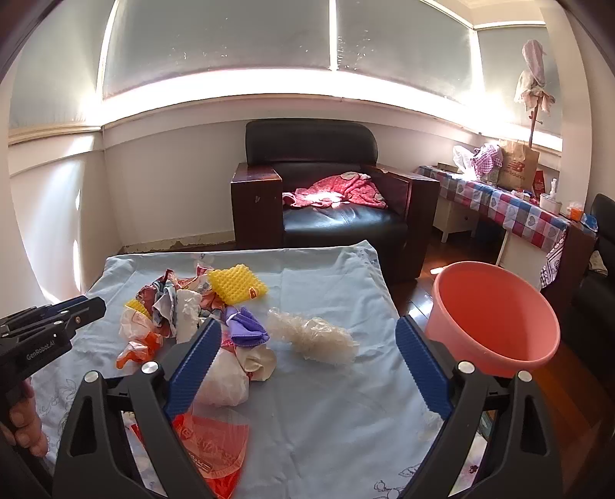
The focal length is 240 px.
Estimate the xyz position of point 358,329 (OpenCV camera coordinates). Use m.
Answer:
(0.060, 0.094, 0.274)

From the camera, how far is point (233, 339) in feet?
0.617

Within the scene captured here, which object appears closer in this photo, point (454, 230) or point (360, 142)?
point (360, 142)

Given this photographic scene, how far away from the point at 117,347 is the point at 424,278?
1.340 m

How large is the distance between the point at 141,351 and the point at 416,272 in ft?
3.970

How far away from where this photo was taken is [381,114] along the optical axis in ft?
4.550

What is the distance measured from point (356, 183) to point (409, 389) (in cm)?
116.0

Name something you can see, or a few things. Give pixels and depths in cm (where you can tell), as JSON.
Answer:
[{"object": "pale-blue floral cloth-covered table", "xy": [327, 292], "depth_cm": 34.3}, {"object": "purple crumpled cloth-like wad", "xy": [248, 326], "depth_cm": 21.4}, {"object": "clear crinkled plastic film wad", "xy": [315, 338]}, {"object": "salmon-pink round plastic bucket", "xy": [496, 319], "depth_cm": 31.1}]

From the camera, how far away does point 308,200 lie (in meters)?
1.097

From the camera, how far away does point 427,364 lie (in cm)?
7.5

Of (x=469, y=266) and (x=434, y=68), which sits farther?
(x=434, y=68)

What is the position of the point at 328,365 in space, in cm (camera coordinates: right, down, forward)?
(2.0, 11.8, 22.8)

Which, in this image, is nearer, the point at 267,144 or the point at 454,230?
the point at 267,144

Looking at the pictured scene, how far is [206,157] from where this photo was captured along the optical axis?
50.15 inches

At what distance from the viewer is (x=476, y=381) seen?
0.184ft

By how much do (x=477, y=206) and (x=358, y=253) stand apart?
1.325 metres

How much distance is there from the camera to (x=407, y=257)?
3.515 ft

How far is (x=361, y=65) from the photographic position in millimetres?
1214
